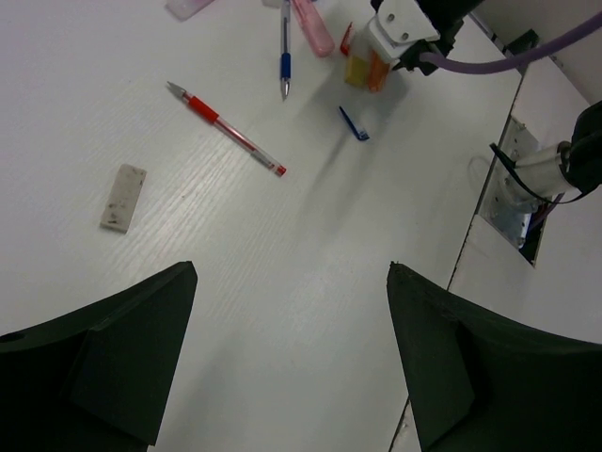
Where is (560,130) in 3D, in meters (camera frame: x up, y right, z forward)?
(0.169, 0.450, 0.642)

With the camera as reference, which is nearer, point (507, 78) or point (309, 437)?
point (309, 437)

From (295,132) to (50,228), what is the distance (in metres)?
0.243

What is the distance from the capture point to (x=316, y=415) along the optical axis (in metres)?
0.344

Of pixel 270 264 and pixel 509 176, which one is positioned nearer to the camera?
pixel 270 264

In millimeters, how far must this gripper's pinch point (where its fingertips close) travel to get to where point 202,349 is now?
201

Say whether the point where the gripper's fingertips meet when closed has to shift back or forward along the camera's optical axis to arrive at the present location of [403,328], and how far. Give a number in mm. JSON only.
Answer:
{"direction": "back", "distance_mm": 23}

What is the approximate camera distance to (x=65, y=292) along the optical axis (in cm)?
27.6

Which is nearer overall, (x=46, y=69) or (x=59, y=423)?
(x=59, y=423)

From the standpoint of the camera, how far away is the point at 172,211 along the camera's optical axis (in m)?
0.324

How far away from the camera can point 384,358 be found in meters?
0.390

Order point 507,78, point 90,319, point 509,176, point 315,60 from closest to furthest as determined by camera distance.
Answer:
point 90,319, point 315,60, point 509,176, point 507,78

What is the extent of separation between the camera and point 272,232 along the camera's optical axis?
0.362m

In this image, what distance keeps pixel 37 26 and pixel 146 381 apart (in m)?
0.341

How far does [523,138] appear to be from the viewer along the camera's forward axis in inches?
23.02

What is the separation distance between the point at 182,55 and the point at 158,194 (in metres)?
0.144

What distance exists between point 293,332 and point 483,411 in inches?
11.51

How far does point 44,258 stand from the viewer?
0.902 ft

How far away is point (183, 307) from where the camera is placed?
0.452ft

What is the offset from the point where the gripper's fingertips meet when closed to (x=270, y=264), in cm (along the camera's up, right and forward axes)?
(-1.8, -2.6, 20.5)

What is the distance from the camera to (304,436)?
33.5 centimetres

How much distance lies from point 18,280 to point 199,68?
24.3cm

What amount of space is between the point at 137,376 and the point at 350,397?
30.7 cm

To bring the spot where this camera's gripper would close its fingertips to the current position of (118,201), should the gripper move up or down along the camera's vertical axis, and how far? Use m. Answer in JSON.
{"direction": "up", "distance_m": 0.039}

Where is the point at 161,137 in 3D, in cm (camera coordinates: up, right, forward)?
(8.0, -13.0, 33.2)

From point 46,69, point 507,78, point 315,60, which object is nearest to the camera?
point 46,69

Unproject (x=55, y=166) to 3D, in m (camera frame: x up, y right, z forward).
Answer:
(0.048, -0.199, 0.290)
